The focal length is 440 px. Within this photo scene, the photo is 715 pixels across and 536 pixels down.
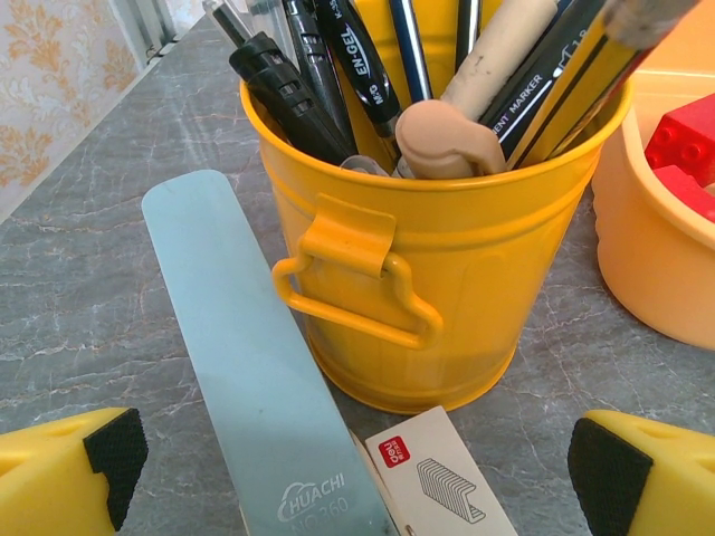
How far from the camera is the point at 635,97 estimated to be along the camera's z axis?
0.285m

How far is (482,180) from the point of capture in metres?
0.079

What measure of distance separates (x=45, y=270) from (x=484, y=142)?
0.238m

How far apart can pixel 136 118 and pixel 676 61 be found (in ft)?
1.218

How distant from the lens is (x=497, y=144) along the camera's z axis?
0.077m

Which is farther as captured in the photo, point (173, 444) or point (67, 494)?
point (173, 444)

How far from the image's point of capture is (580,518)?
14.3 cm

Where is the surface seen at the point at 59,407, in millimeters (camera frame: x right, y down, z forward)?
(-120, 57, 178)

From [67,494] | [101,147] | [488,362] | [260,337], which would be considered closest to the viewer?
[67,494]

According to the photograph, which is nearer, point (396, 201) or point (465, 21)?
point (396, 201)

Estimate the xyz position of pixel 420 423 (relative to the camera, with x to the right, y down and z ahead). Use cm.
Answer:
(2.3, 5.3, 15.0)

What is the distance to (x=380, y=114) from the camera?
0.448ft

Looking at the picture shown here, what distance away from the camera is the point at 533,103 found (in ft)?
0.342

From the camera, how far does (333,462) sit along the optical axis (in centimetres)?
11.0

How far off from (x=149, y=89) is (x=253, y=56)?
0.950 ft

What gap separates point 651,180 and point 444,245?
3.95 inches

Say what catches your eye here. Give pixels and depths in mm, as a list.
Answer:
- rounded orange plastic tub [659, 257]: 153 mm

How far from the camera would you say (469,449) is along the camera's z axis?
15.9 centimetres
